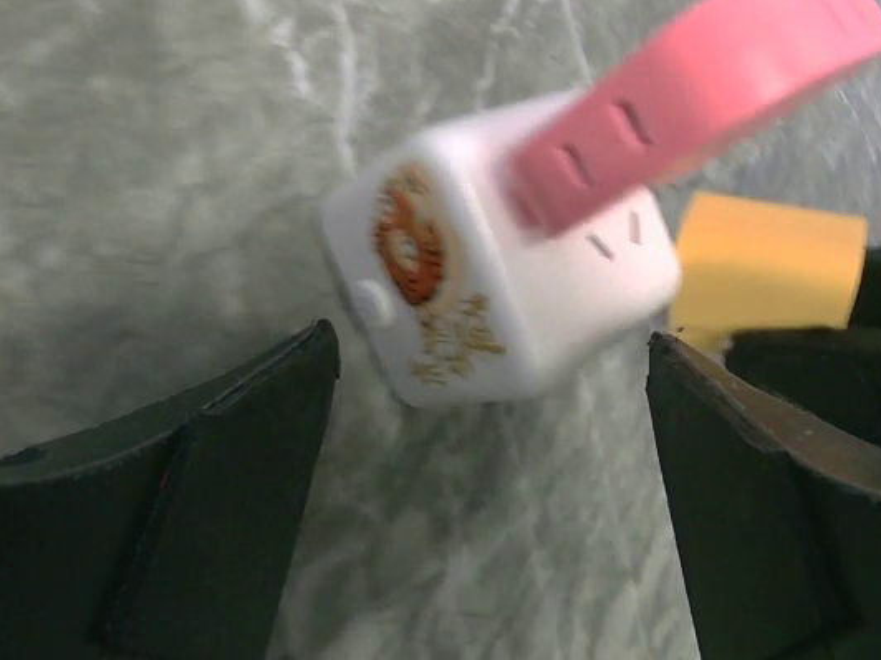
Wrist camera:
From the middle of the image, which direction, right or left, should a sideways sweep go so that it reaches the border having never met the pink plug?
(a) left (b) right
a
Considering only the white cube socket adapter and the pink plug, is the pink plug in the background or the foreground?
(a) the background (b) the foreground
b
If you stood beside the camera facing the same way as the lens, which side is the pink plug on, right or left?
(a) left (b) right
b
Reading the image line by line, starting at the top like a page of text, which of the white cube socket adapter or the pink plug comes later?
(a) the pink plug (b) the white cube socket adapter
b
